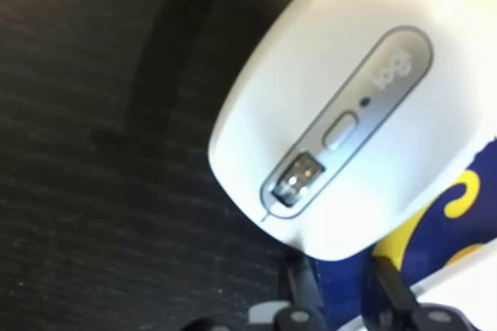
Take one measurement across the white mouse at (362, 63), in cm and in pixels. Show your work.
Physical span ≈ 5.7 cm
Opposite edges: (287, 7), (478, 150)
Span in pixels = √((478 − 287)² + (150 − 7)²) = 239 px
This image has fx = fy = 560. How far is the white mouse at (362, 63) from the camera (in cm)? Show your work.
Depth = focal length × physical span / span in pixels = 560 × 5.7 / 239 = 13.4 cm
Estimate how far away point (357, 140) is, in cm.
13.5
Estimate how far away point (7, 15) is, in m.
0.169
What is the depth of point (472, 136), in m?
0.131
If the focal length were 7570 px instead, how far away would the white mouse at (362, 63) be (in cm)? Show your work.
Depth = focal length × physical span / span in pixels = 7570 × 5.7 / 239 = 180.5 cm
